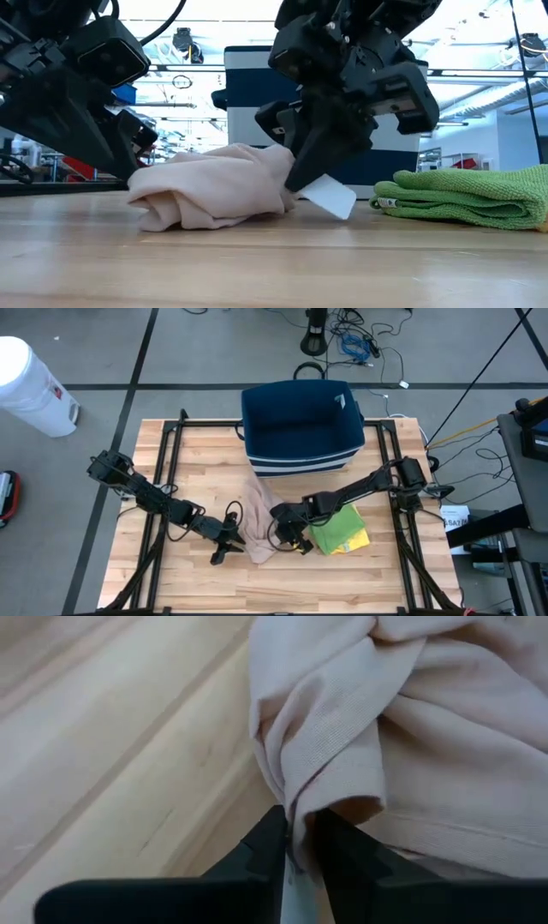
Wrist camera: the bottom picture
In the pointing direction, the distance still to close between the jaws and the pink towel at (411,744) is 3.4 cm.
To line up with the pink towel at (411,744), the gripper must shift right.
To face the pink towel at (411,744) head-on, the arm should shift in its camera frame up.
